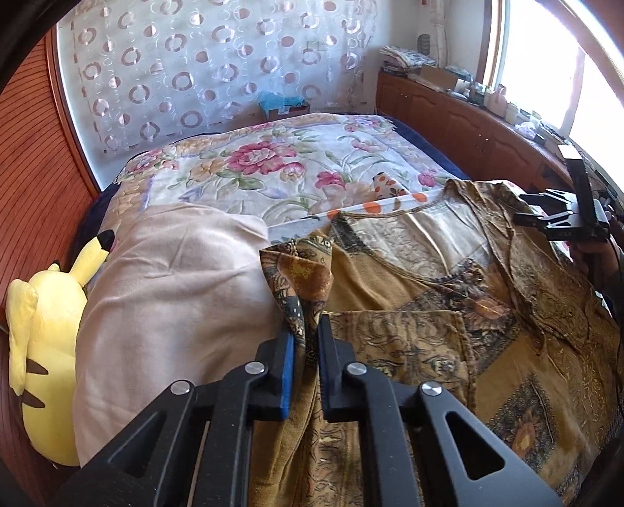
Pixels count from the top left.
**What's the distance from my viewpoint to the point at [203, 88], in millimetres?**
1293 mm.

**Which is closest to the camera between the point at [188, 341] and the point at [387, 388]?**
The point at [387, 388].

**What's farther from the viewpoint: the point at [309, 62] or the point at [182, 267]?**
The point at [309, 62].

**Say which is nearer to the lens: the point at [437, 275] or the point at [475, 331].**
The point at [475, 331].

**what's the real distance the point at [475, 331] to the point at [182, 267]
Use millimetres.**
215 mm.

